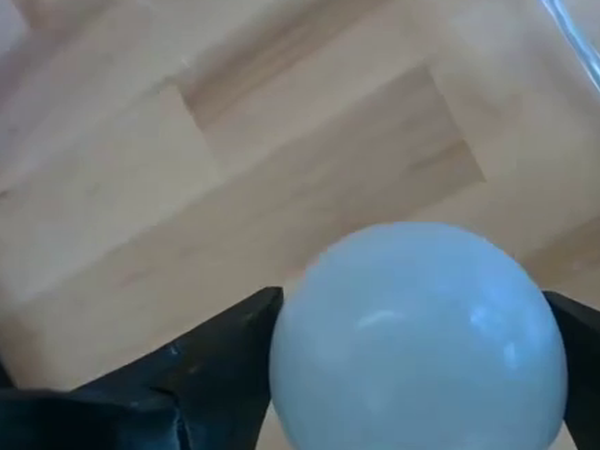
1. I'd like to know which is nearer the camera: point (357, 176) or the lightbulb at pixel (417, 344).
lightbulb at pixel (417, 344)
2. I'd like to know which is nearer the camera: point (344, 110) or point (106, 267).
point (344, 110)
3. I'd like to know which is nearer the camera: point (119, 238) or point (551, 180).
point (551, 180)
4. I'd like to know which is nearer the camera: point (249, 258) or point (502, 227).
point (502, 227)
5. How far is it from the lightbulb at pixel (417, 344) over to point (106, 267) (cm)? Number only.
15.4
